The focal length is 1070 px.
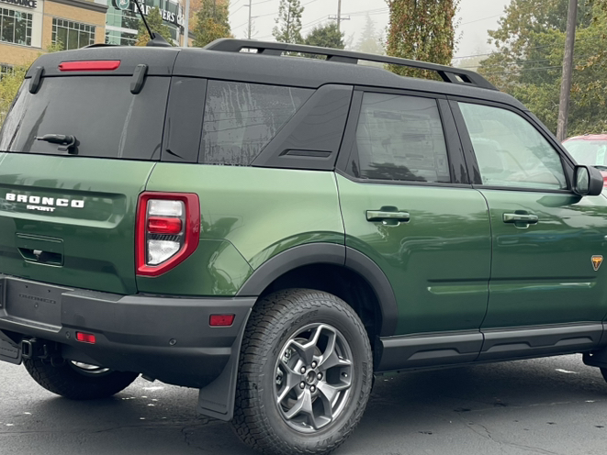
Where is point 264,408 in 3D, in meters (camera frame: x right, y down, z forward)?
(-0.19, 0.87, 5.08)

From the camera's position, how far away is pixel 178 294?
491cm

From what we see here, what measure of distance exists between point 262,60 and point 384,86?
0.78 m

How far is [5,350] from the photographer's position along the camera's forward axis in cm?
568

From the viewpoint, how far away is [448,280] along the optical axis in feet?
19.1

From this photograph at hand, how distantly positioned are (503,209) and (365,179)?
0.98 m

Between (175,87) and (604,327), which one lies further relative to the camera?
(604,327)

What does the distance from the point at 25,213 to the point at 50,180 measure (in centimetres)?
27

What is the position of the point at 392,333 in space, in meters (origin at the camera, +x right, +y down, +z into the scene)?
(0.48, 0.57, 5.68)

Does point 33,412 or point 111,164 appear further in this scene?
point 33,412

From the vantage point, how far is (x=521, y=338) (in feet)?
20.5

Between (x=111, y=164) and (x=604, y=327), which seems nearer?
(x=111, y=164)

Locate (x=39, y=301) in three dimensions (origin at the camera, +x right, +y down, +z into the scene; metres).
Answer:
(-1.30, 0.36, 5.28)

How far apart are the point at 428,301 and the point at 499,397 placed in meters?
1.59

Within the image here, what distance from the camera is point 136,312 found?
4.84 m

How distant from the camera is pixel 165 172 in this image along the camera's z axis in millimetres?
4897

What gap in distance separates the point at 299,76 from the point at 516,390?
3.03m

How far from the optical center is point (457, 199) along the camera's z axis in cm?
589

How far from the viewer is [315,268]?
18.2ft

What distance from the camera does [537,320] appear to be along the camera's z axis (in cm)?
633

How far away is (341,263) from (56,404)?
7.08 feet
